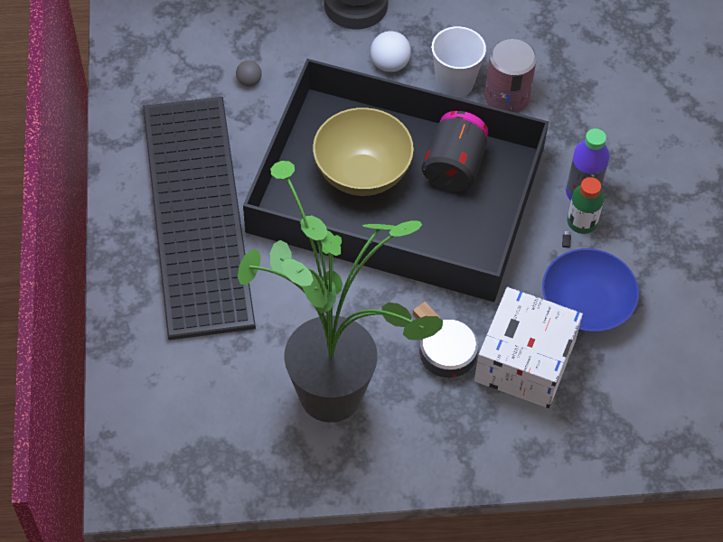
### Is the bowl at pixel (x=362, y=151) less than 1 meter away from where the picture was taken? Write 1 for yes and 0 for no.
0

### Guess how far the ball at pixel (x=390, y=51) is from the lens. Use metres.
~2.55 meters

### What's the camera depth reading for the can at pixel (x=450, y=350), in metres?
~2.29 meters

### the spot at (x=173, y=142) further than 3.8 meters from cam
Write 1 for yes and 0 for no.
0

